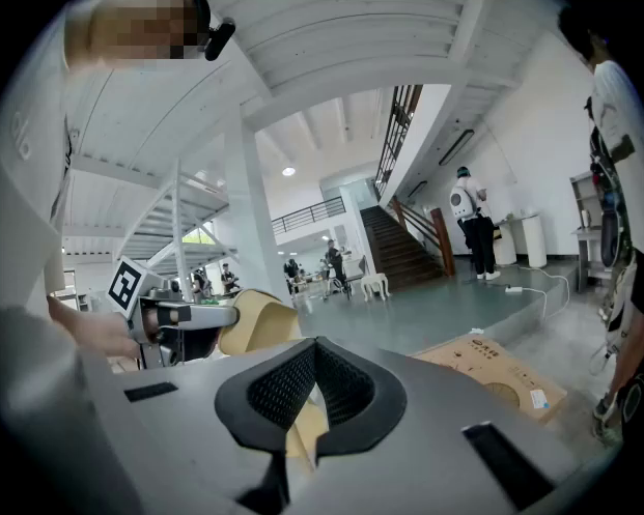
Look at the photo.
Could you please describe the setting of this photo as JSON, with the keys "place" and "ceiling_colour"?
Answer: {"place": "large indoor hall", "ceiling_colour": "white"}
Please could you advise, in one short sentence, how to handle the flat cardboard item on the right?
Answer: Lift it with support from underneath and keep it dry so that it doesn't bend or tear.
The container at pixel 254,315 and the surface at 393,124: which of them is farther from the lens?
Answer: The surface at 393,124.
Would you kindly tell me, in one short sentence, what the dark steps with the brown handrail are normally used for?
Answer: They are normally used for walking up and down between floors.
